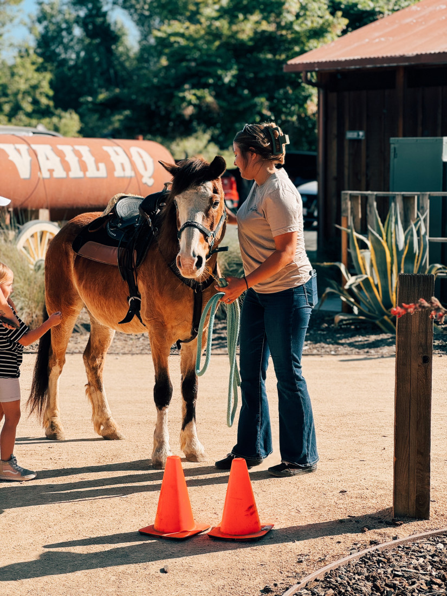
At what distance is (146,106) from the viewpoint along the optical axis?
2822 centimetres

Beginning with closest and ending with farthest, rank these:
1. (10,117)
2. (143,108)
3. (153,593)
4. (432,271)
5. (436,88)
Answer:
(153,593) < (432,271) < (436,88) < (143,108) < (10,117)

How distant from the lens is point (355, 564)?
3.43m

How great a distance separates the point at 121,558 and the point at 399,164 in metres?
7.81

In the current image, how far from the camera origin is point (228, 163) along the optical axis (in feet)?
124

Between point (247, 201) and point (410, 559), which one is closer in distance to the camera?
point (410, 559)

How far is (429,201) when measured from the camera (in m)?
9.75

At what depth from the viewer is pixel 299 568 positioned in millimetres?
3479

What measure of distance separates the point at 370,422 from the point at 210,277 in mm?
1954

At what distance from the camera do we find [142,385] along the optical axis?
729 centimetres

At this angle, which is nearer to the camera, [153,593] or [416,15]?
[153,593]

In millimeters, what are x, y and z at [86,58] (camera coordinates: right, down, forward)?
(-9936, -17340, 54281)

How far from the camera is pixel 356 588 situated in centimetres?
321

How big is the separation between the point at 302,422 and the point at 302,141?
76.1ft

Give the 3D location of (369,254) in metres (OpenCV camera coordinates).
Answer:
(1.86, -0.55, 9.54)

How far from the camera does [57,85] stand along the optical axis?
176ft

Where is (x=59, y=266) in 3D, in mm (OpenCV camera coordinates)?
(-1279, -243, 5852)

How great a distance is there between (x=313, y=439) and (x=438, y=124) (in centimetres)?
899

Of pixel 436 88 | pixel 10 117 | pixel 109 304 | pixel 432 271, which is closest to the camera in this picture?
pixel 109 304

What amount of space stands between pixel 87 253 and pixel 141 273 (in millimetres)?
689

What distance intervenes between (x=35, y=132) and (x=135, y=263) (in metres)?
10.7

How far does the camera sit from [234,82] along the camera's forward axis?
25.0 metres

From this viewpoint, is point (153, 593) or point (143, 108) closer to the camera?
point (153, 593)
